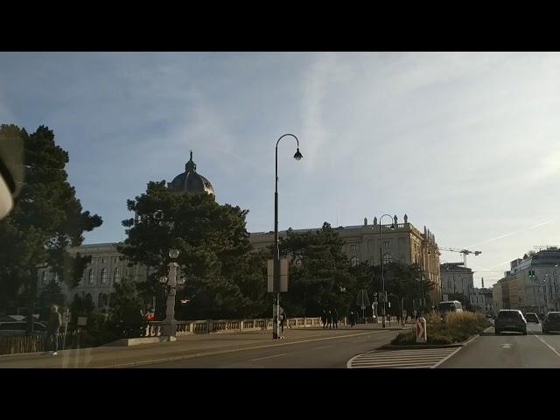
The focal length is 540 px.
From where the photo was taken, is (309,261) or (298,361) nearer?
(298,361)

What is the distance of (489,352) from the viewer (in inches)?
787

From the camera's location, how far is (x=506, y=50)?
7.88m

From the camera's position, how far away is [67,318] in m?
21.2

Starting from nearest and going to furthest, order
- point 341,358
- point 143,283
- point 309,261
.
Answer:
point 341,358 < point 143,283 < point 309,261

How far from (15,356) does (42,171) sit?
39.6ft

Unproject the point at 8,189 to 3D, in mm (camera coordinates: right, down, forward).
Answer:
(-6415, -486, 12797)

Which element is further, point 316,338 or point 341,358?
point 316,338

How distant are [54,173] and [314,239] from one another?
147 feet

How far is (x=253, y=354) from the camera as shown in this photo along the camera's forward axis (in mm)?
20516

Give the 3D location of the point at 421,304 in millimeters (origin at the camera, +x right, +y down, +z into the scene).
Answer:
(18740, 12590, 71875)

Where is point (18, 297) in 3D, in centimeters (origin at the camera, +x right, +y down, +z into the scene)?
(-1442, 481, 2992)

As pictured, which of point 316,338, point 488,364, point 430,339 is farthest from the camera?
point 316,338

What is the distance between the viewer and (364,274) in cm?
7925

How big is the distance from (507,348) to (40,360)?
1738 centimetres

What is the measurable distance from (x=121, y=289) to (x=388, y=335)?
60.4ft

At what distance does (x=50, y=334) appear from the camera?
20.2m

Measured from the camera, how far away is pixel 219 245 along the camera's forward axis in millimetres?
41656

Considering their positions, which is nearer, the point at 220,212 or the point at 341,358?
the point at 341,358

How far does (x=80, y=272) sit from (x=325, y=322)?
34181 mm

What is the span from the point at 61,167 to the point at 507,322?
95.3 ft

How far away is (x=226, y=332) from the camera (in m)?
40.0

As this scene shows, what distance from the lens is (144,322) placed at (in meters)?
28.8
